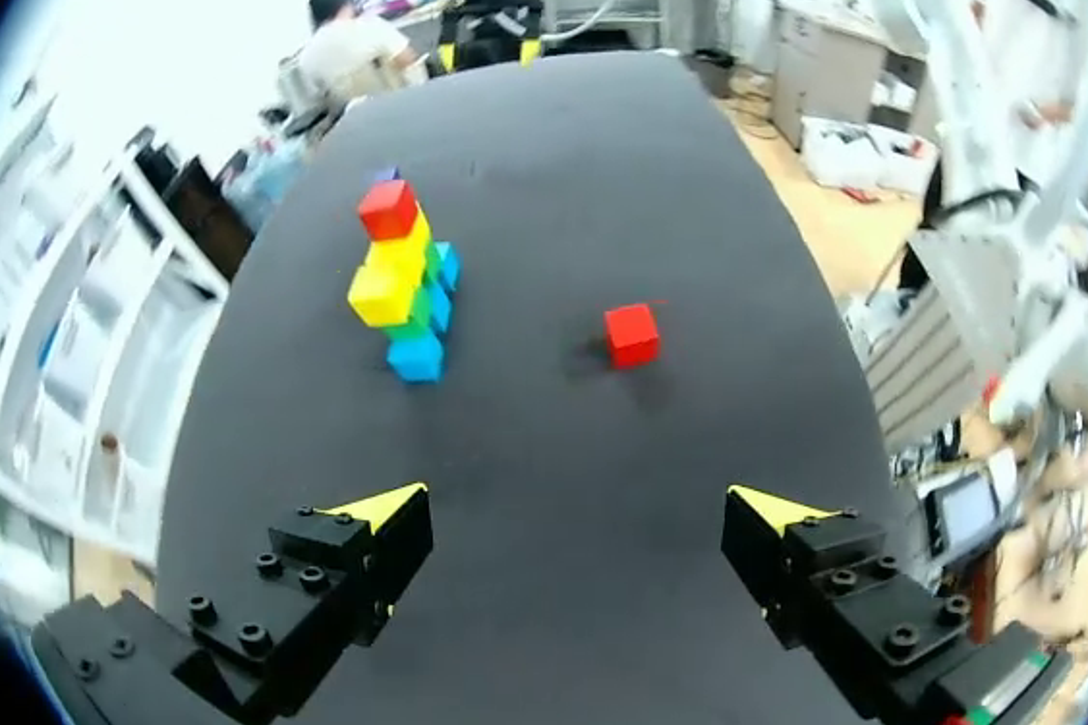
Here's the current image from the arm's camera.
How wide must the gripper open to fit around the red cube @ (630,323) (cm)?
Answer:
~3.5 cm
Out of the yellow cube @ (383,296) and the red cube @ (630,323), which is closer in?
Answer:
the yellow cube
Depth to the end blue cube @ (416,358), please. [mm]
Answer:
~279 mm
